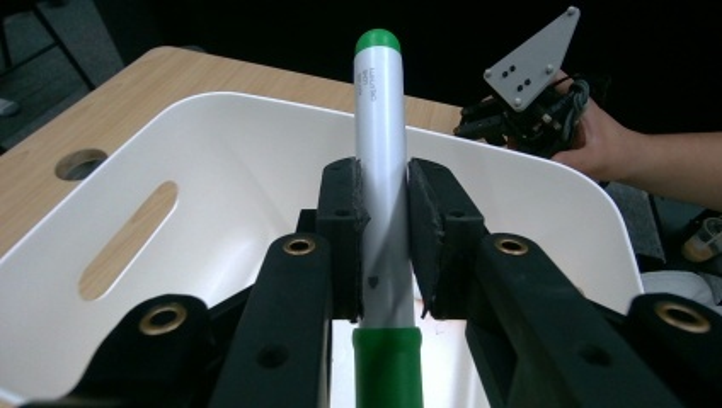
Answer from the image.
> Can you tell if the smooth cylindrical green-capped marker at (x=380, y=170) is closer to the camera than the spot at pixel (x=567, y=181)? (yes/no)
Yes.
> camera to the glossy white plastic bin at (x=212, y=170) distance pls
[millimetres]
258 mm.
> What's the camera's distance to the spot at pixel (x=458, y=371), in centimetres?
27 cm.
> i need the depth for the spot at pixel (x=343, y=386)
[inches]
10 in.
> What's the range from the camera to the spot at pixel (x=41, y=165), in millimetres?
385 mm.
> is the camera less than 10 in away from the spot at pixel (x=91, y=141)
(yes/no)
No.
